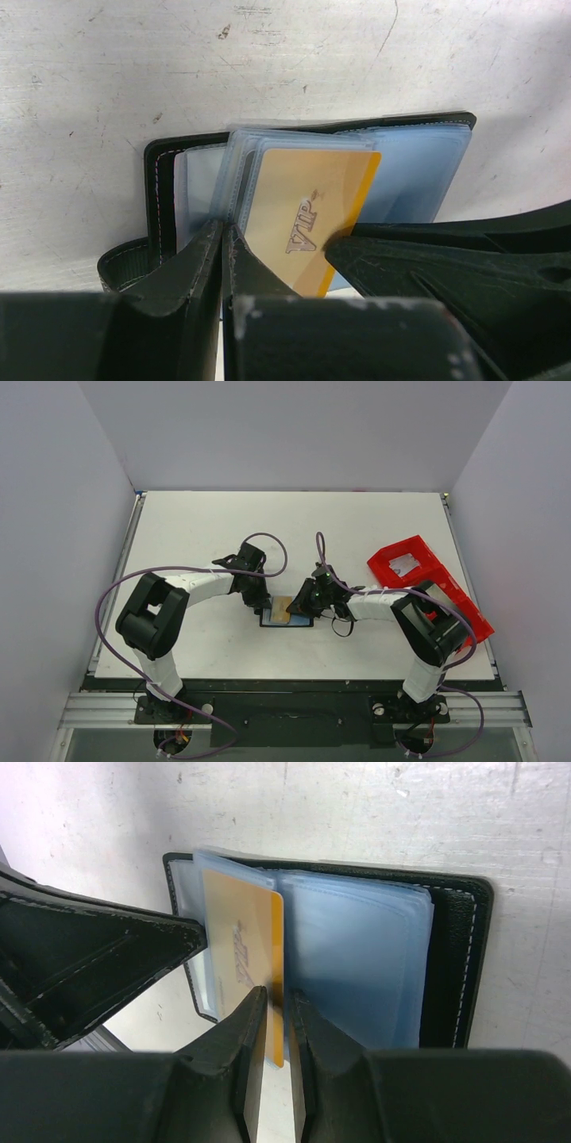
On which side, left or right, of the fingers is the gold card at x=304, y=201? -> right
Estimate how much forward motion is left before the fingertips draw even with the gold card at x=304, y=201. Spell it out. -> twelve millimetres
